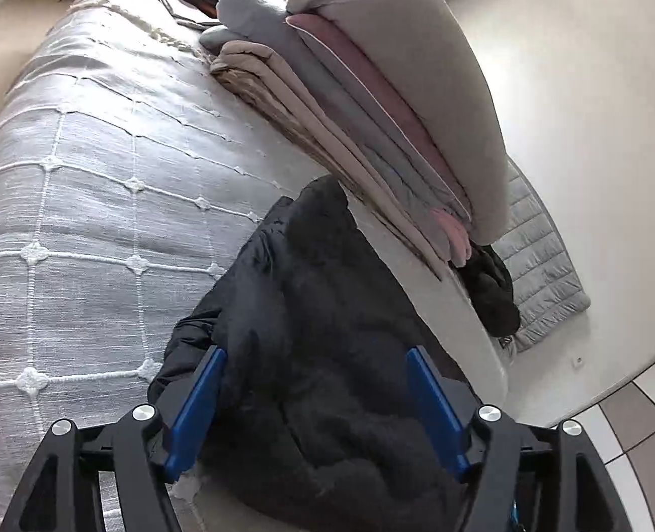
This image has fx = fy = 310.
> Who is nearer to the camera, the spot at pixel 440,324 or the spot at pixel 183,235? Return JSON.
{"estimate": "spot at pixel 183,235"}
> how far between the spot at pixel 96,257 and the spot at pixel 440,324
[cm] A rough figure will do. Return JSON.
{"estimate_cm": 68}
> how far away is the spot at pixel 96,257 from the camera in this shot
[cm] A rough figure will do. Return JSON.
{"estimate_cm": 13}
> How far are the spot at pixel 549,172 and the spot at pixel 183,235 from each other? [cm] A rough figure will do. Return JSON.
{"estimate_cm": 221}
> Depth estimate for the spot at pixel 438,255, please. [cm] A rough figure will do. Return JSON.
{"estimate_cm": 81}
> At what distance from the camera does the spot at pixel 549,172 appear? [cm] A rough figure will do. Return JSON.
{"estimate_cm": 161}
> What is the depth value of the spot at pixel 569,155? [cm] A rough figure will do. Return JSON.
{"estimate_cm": 152}
